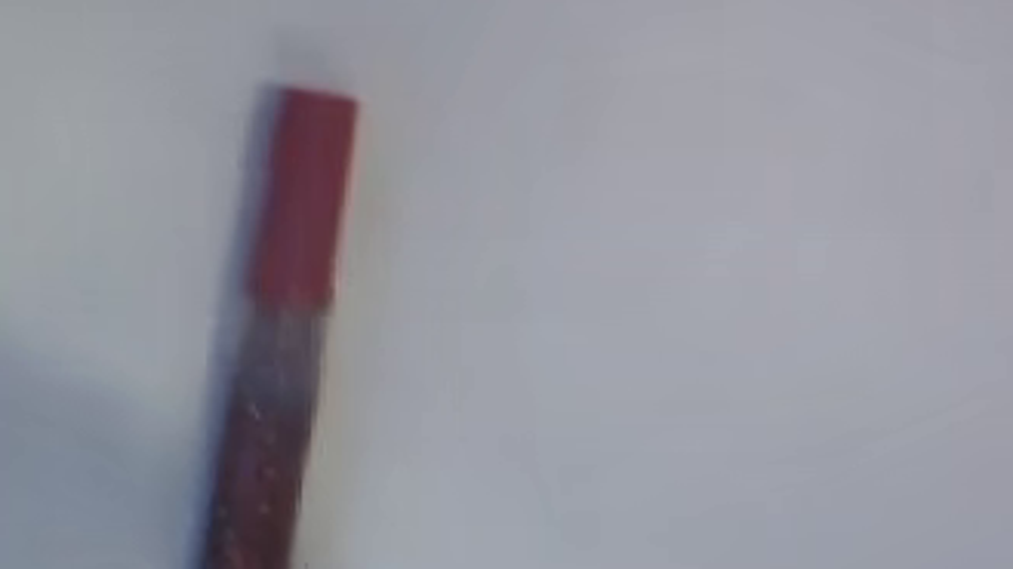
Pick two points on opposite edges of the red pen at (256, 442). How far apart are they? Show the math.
Actual size ≈ 1.2 cm
Edge pixels: (223, 437), (305, 451)
Apparent size = sqrt((305 - 223)^2 + (451 - 437)^2) = 83 px
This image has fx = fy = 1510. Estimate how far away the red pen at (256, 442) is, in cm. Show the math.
Distance = focal length * actual size / apparent size = 1510 * 1.2 / 83 = 21.8 cm
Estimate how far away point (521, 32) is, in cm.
22.1
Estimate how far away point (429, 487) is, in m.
0.24
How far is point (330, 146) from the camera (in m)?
0.21
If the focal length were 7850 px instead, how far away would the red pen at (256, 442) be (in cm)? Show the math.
Distance = focal length * actual size / apparent size = 7850 * 1.2 / 83 = 113.5 cm
